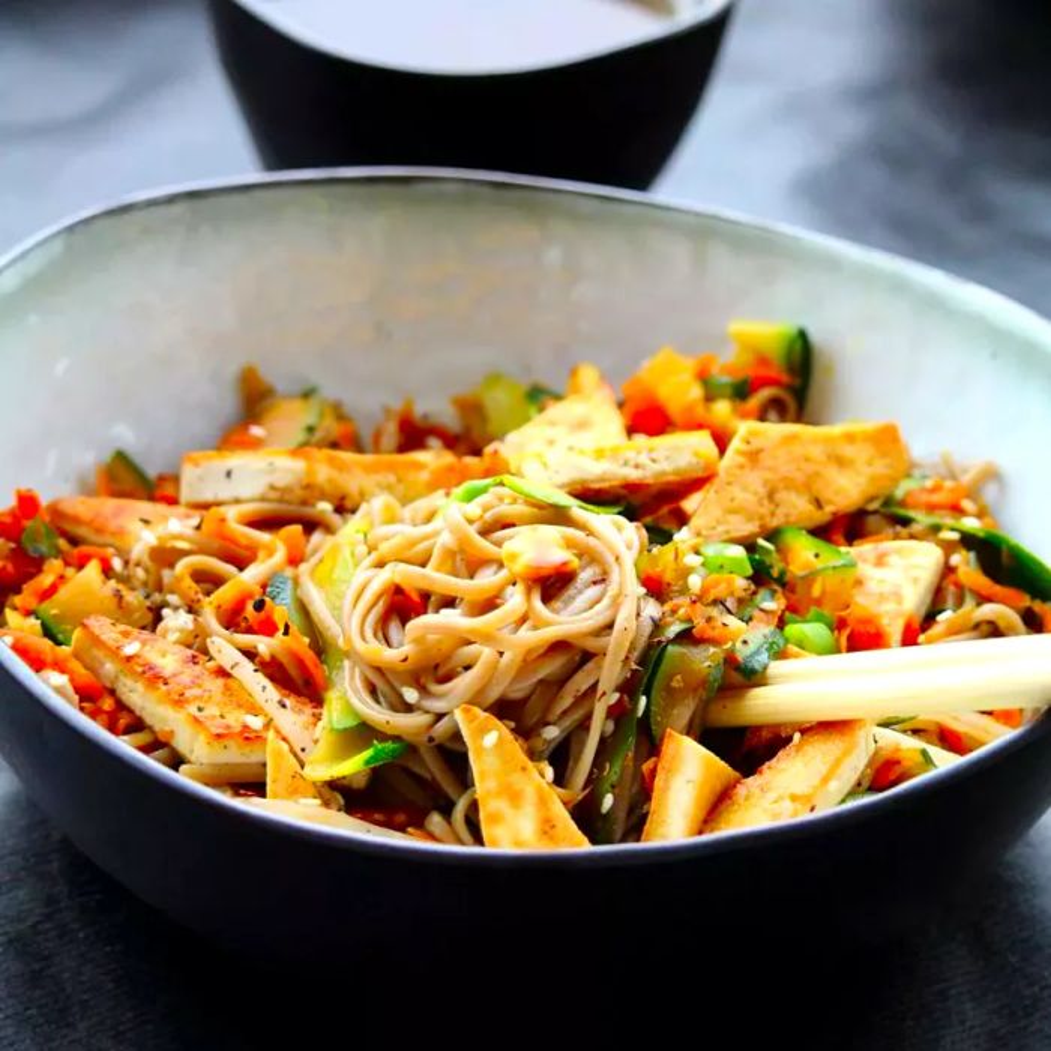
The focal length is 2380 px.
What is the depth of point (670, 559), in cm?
40.0
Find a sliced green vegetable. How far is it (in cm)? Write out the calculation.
Pixel: (527, 494)
Edge pixels: (458, 485), (622, 508)
Span in pixels = √((622 − 458)² + (508 − 485)²) = 166 px
Real span ≈ 2.8 cm
Distance = focal length × real span ÷ span in pixels = 2380 × 2.8 ÷ 166 = 40.1 cm
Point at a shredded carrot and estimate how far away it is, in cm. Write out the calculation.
Pixel: (991, 589)
Edge pixels: (957, 571), (1027, 605)
Span in pixels = √((1027 − 957)² + (605 − 571)²) = 78 px
Real span ≈ 1.4 cm
Distance = focal length × real span ÷ span in pixels = 2380 × 1.4 ÷ 78 = 42.7 cm
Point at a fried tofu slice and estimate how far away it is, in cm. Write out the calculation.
Pixel: (320, 475)
Edge pixels: (179, 481), (482, 472)
Span in pixels = √((482 − 179)² + (481 − 472)²) = 303 px
Real span ≈ 5.7 cm
Distance = focal length × real span ÷ span in pixels = 2380 × 5.7 ÷ 303 = 44.8 cm
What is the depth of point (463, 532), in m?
0.392
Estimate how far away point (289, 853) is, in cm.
33.1
